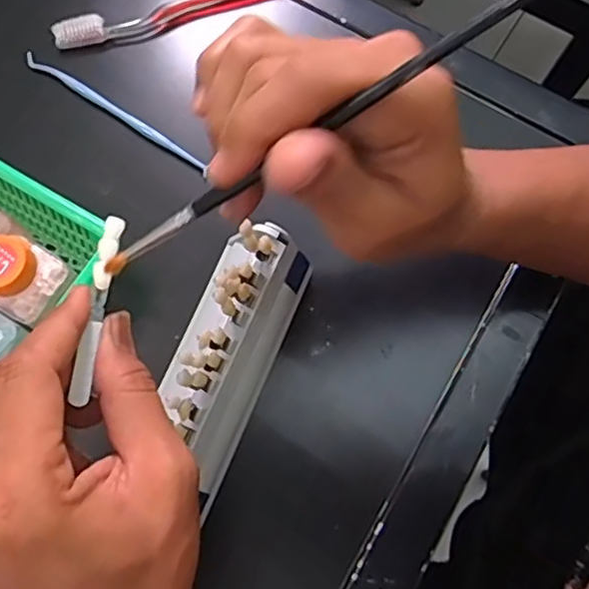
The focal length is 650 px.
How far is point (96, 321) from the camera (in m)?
0.261
